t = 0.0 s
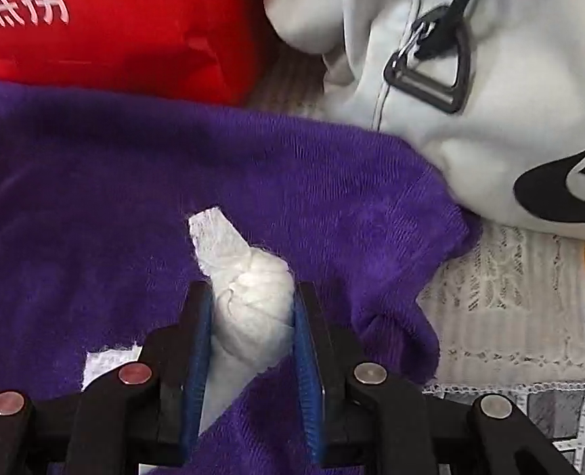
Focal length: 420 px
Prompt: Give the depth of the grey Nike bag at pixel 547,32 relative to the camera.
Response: 10.8 cm

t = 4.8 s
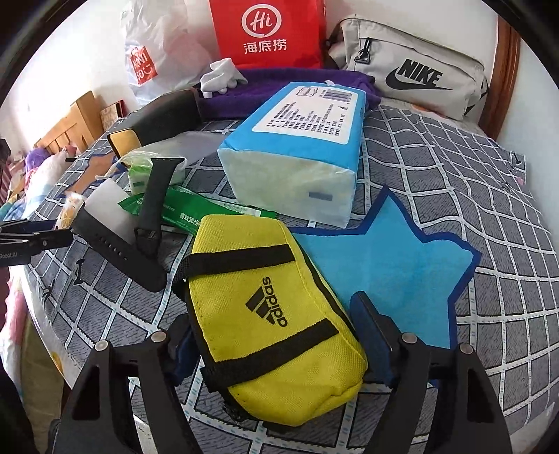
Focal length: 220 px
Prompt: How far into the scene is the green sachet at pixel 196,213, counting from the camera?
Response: 15.0 cm

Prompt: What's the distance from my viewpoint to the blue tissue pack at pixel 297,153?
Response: 11.4 cm

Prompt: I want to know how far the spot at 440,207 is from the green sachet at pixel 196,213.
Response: 19.7 cm

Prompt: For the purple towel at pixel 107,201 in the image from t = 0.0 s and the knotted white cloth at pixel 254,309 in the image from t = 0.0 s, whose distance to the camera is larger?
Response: the purple towel

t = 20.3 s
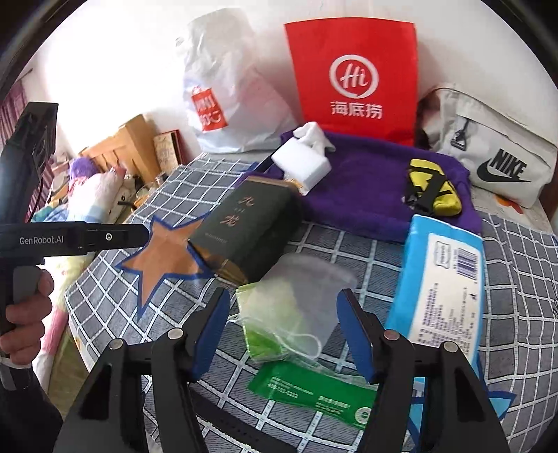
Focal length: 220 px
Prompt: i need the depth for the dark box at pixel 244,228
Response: 20.9 cm

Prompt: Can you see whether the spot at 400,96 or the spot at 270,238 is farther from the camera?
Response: the spot at 400,96

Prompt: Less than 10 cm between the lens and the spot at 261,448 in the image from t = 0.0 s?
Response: no

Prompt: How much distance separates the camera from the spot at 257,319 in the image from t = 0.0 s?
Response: 11.2 cm

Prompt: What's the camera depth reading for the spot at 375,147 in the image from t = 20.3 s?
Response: 35.0 cm

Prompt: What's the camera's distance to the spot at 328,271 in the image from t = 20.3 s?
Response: 23.1 cm

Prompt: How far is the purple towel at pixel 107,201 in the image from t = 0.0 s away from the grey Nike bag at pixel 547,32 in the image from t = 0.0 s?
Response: 20.1 cm

